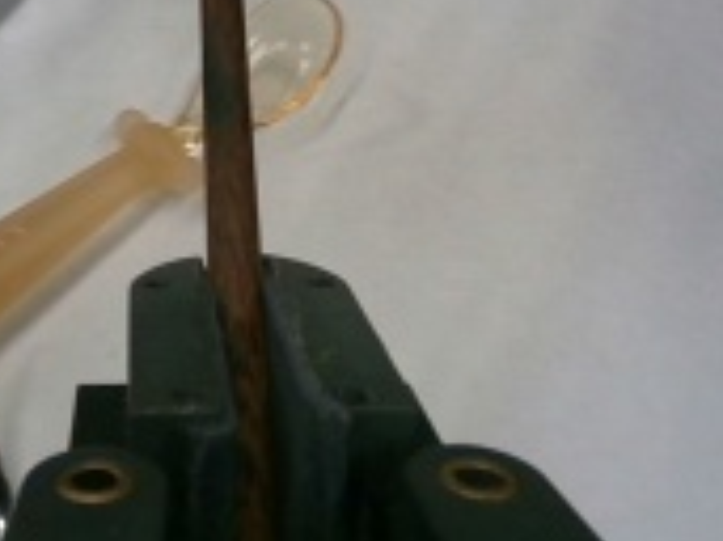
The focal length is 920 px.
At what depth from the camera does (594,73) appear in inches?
9.70

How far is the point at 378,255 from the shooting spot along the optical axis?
0.21 metres

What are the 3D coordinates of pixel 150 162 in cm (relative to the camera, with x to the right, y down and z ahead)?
(-4.7, -2.4, 20.1)

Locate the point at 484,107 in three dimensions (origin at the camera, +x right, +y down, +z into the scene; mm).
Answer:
(29, -40, 236)

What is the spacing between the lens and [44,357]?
186mm

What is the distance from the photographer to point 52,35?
0.23 metres

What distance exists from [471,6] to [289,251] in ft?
0.29

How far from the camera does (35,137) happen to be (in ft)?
0.69

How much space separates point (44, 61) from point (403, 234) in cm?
10.0

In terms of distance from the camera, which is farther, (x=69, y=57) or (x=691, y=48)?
(x=691, y=48)

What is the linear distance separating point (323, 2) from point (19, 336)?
0.392 feet

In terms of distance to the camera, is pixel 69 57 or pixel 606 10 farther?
pixel 606 10

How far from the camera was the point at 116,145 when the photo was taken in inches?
8.47

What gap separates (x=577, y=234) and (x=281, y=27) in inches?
3.47

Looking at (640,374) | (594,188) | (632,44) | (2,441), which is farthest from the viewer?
(632,44)

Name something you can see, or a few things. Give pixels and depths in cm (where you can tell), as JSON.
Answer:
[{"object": "amber translucent plastic spoon", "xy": [150, 179], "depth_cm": 20.2}, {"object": "chopstick", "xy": [230, 82]}]

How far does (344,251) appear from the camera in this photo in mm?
211

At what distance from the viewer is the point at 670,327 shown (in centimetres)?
21.5
